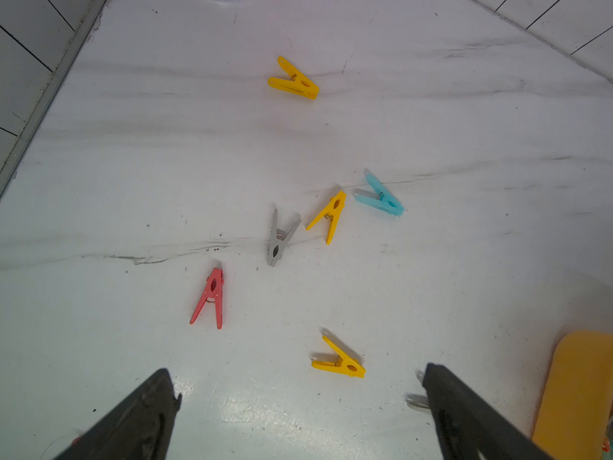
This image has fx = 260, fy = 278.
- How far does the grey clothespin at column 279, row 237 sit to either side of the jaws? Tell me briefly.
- 1.2 cm left, more or less.
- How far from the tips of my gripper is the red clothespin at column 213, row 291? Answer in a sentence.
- The gap is 17.9 cm.
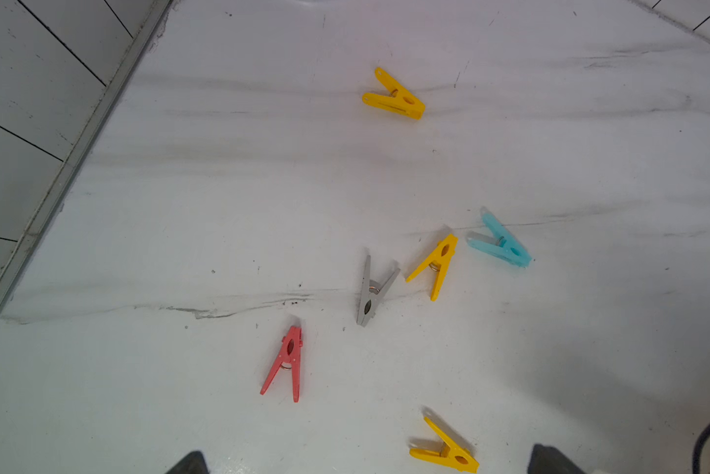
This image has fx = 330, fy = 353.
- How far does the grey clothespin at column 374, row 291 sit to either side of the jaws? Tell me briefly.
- 1.3 cm right, more or less.
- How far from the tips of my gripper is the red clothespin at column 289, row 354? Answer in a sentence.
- The gap is 17.7 cm.
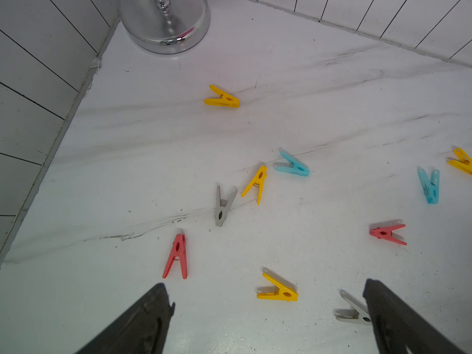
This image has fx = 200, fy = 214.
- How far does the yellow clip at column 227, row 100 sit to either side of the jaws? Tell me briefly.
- 5.3 cm left, more or less.
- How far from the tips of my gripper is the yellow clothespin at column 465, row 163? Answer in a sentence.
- The gap is 44.7 cm.
